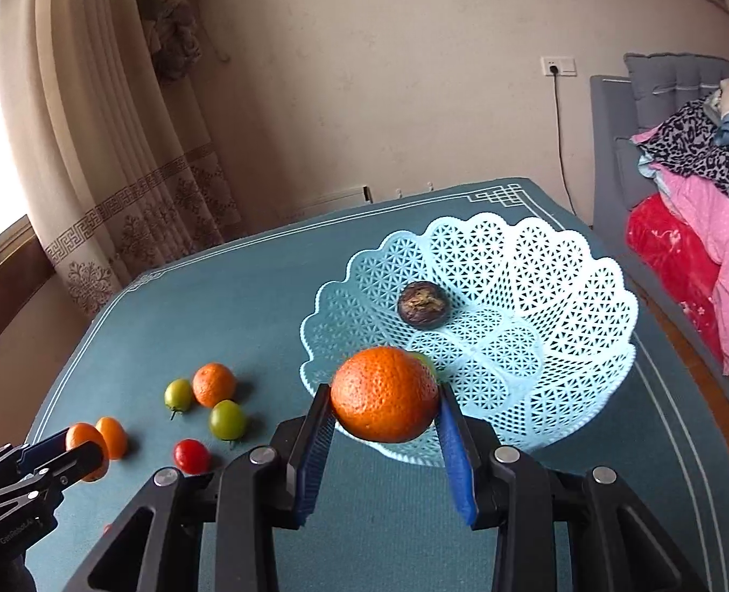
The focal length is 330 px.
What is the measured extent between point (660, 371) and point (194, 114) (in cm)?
156.8

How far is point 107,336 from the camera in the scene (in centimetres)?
41.7

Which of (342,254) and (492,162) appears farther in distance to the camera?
(492,162)

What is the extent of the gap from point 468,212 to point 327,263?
0.20 m

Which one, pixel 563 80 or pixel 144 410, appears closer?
pixel 144 410

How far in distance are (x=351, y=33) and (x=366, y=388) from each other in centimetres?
141.3

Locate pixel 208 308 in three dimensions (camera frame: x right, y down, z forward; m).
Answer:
(-0.203, 0.015, 0.395)

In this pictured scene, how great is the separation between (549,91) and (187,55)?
59.05 inches

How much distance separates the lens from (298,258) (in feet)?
1.43

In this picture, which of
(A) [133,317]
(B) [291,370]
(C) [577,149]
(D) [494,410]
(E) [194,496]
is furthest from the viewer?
(C) [577,149]

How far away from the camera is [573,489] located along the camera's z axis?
2.36 inches

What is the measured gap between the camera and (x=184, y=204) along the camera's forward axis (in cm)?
102.0

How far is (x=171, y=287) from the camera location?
1.584ft

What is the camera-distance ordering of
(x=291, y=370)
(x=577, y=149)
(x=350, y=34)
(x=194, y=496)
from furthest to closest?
1. (x=577, y=149)
2. (x=350, y=34)
3. (x=291, y=370)
4. (x=194, y=496)

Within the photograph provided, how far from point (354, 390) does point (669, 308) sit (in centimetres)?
145.6

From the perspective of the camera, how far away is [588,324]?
0.611 ft

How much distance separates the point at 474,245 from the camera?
28.0cm

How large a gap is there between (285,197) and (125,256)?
845 mm

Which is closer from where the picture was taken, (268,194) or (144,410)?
(144,410)

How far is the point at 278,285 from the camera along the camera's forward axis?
0.39m

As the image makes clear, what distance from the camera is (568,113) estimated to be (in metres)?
1.14

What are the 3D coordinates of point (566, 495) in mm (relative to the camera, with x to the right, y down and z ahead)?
(48, 48, 58)

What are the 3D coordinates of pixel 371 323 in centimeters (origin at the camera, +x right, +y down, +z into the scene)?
(0.5, 2.1, 26.2)
